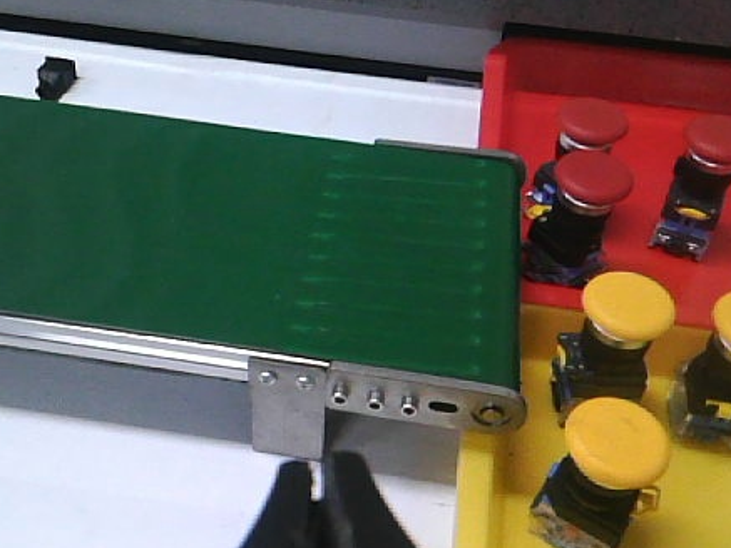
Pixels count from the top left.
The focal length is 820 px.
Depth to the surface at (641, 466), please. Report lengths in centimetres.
30.3
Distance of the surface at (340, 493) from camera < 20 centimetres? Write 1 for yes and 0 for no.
1
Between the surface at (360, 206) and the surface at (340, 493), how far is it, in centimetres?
31.0
